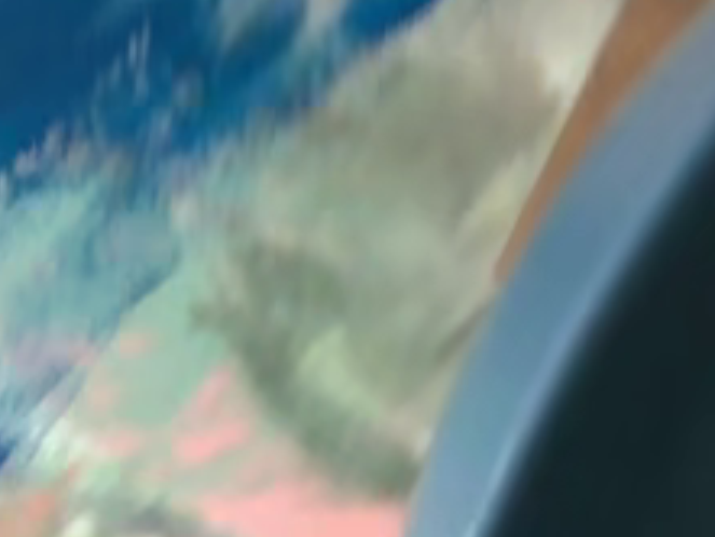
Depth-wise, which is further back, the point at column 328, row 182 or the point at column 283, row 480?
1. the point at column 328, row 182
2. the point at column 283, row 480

2

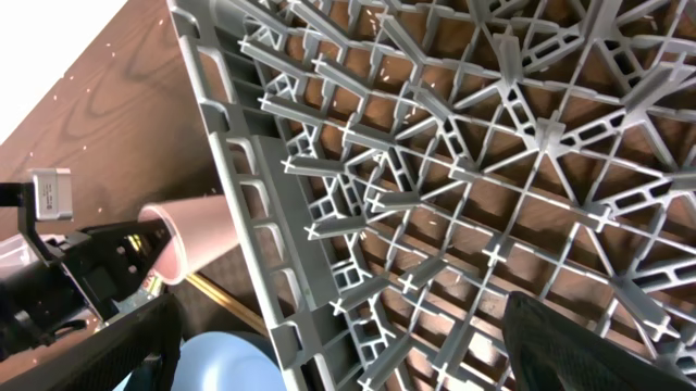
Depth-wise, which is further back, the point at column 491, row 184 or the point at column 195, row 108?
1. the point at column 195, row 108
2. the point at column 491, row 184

1

